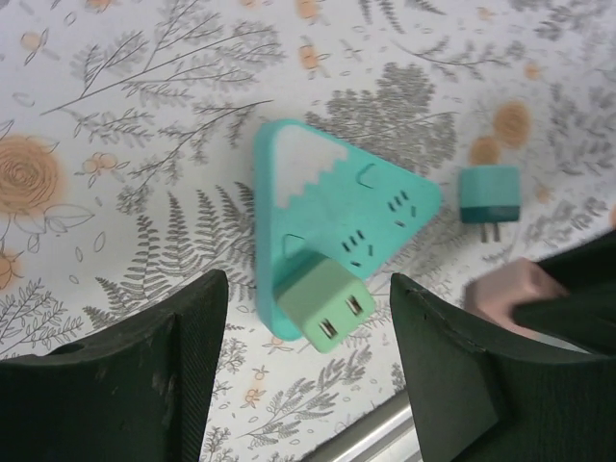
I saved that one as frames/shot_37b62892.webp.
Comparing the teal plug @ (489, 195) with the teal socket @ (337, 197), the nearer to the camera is the teal socket.
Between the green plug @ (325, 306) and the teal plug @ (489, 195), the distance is 17.4 centimetres.
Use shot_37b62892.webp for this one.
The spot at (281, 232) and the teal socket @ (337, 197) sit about 4.2 centimetres from each other.
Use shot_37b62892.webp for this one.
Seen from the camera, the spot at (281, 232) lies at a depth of 22.3 centimetres.
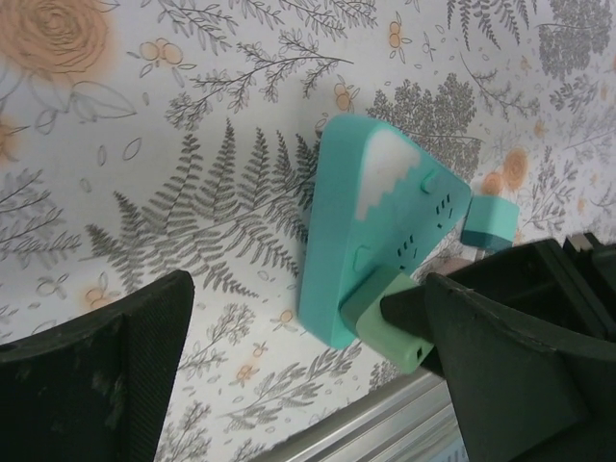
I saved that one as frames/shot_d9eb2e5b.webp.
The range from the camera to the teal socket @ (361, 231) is 20.0 centimetres.
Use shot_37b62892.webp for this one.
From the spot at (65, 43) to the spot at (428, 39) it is 25.5 centimetres.
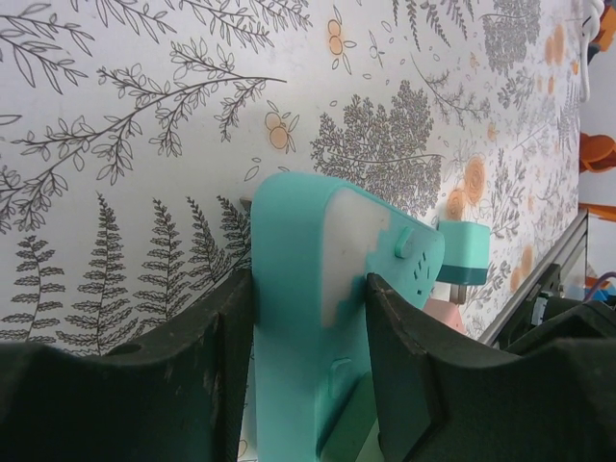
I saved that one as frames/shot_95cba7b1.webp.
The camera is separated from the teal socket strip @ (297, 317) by 13.1 centimetres.
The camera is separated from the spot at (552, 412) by 3.6 centimetres.
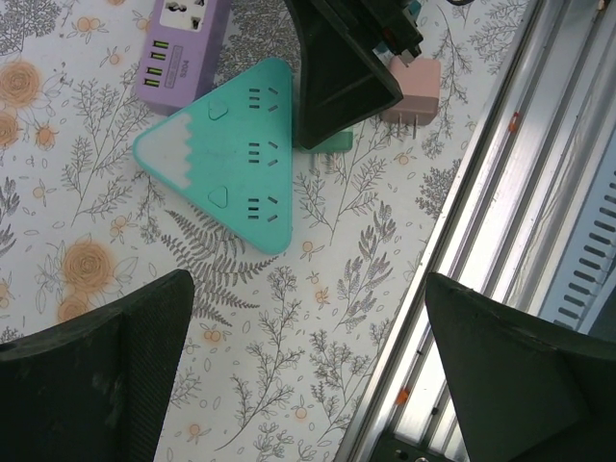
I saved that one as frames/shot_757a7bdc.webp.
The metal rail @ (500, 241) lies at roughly 30.8 centimetres from the camera.
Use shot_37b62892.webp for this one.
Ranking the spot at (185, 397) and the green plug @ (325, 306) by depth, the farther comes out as the green plug @ (325, 306).
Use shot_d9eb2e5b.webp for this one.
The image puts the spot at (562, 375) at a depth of 6.7 centimetres.
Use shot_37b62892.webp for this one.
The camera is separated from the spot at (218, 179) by 25.0 centimetres.
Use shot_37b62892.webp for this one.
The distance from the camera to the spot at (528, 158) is 33.1 centimetres.
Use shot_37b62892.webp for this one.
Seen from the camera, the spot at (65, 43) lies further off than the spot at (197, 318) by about 11.0 centimetres.
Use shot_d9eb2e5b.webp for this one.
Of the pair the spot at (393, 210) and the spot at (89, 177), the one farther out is the spot at (393, 210).
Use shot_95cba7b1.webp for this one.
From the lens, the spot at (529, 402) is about 4.0 centimetres away.
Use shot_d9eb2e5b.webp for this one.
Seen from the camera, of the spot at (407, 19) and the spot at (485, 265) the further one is the spot at (407, 19).
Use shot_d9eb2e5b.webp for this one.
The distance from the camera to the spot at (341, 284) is 20.4 centimetres.
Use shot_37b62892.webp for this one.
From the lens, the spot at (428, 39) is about 29.7 centimetres away.
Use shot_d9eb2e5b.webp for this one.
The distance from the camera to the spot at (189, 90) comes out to 18.8 centimetres.
